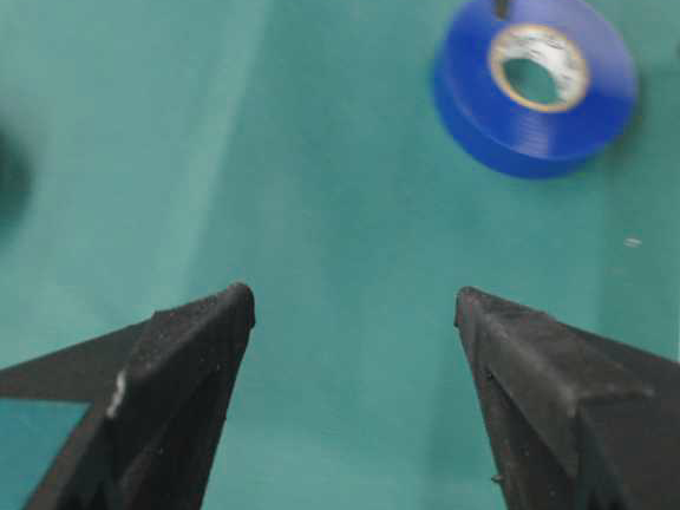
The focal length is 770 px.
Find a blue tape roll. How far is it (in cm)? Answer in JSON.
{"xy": [528, 139], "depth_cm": 27.3}
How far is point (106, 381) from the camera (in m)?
0.094
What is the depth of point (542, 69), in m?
0.304
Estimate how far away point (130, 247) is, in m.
0.257
